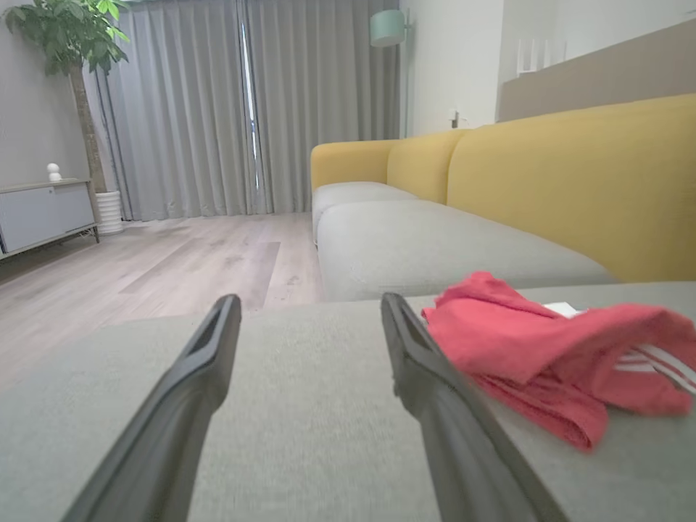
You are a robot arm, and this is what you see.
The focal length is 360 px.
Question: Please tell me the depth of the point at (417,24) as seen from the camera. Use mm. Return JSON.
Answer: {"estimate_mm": 2993}

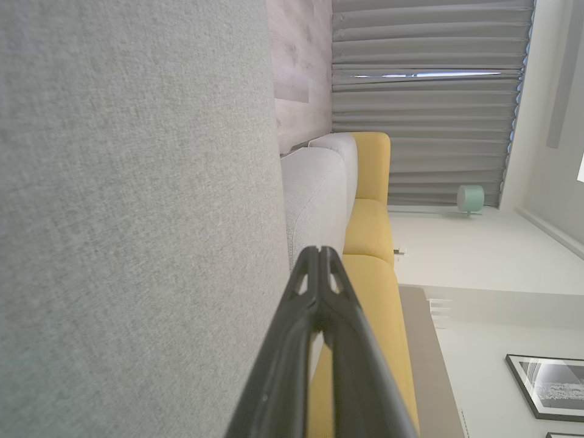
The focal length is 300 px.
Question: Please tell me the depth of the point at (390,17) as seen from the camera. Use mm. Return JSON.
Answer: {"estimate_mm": 3085}

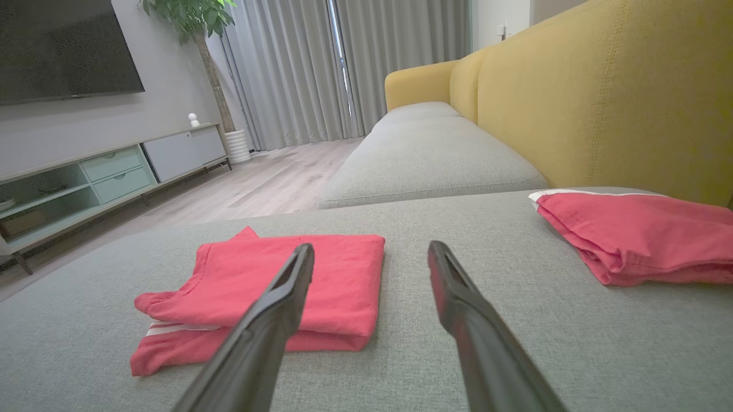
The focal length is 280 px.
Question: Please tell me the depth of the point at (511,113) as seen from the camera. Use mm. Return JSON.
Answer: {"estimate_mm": 913}

